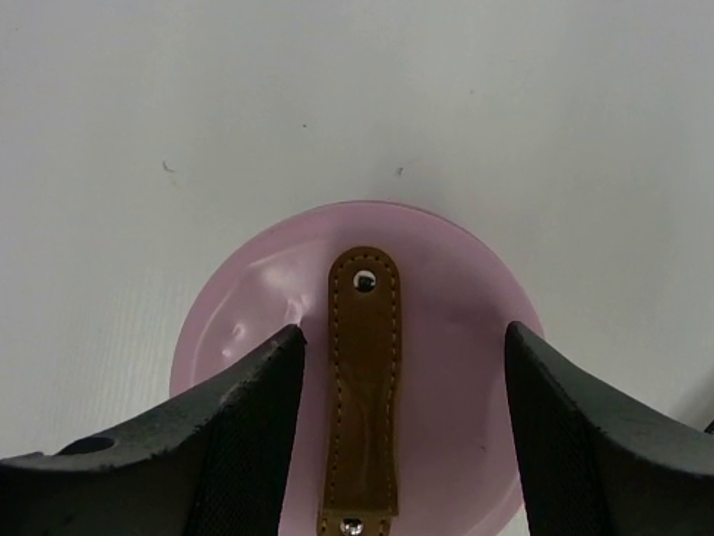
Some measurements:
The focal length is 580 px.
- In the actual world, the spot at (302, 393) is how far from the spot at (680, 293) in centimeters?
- 22.4 cm
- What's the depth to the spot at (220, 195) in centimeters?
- 31.7 cm
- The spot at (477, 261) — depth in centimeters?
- 14.9 cm
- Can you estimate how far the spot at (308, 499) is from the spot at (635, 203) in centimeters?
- 22.6 cm
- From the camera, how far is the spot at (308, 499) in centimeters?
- 15.2 cm
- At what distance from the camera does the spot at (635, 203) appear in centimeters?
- 28.7 cm
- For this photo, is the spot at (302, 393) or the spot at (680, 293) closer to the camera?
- the spot at (302, 393)
